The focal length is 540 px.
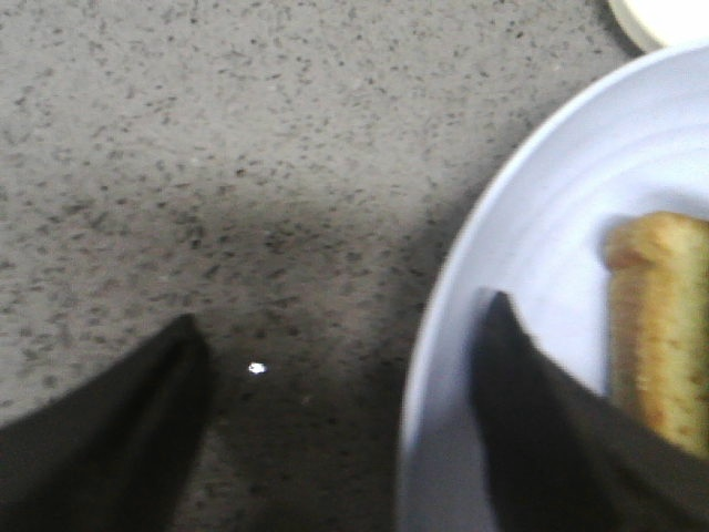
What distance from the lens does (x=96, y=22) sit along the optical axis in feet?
0.48

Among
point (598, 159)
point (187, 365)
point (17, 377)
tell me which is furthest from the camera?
point (598, 159)

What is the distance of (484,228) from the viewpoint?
11.8cm

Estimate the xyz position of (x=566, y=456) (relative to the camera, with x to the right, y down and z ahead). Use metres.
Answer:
(0.030, 0.031, 0.078)

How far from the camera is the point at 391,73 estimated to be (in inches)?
6.15

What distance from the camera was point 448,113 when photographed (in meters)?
0.16

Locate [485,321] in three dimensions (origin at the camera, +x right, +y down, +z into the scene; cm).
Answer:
(3.0, 1.8, 12.4)

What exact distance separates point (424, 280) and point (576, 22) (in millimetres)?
97

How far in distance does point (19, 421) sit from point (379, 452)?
0.265 feet

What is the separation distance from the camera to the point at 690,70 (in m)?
0.14

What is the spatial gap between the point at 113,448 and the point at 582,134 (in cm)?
12.1

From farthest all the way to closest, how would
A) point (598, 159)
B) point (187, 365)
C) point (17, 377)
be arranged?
point (598, 159) > point (17, 377) > point (187, 365)

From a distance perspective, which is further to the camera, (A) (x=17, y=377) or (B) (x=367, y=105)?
(B) (x=367, y=105)

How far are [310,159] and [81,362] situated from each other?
74 millimetres

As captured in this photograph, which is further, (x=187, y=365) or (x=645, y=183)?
(x=645, y=183)

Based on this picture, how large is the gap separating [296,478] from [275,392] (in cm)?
2.0

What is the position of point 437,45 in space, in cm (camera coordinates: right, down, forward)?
(2.4, -5.8, 16.1)

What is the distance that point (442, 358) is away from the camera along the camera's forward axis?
11.9 cm

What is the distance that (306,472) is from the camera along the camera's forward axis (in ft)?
0.41

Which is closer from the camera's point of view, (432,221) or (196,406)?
(196,406)

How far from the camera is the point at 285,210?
0.14 metres

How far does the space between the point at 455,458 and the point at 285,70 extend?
0.11 metres

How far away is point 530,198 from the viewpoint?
13.2cm
